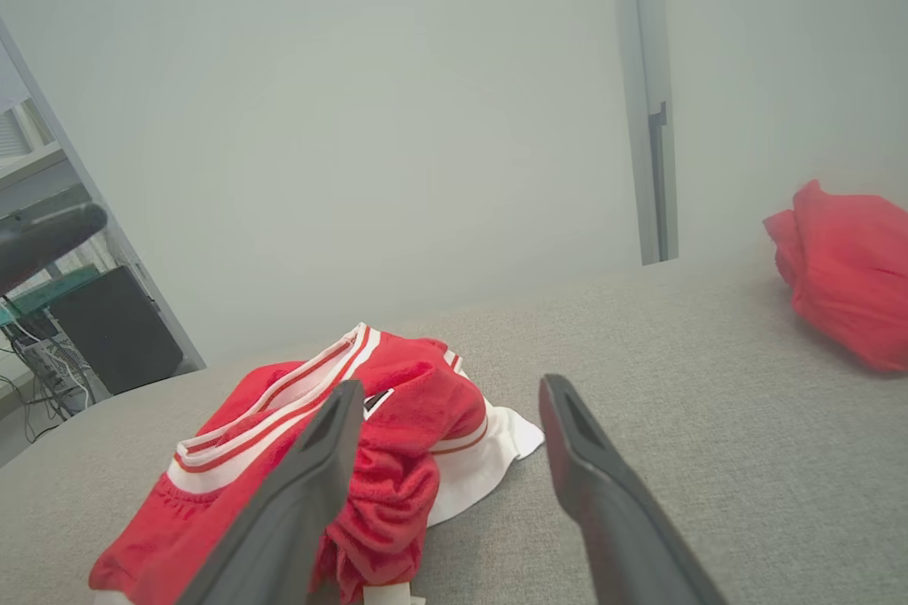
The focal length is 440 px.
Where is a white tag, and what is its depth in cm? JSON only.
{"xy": [389, 602], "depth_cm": 20.8}
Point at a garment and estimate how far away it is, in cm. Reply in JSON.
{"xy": [460, 456], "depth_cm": 24.0}
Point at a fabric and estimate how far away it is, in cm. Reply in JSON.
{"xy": [896, 292], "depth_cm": 23.9}
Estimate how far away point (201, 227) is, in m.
0.821
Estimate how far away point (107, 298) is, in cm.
154.7
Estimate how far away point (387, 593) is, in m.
0.207
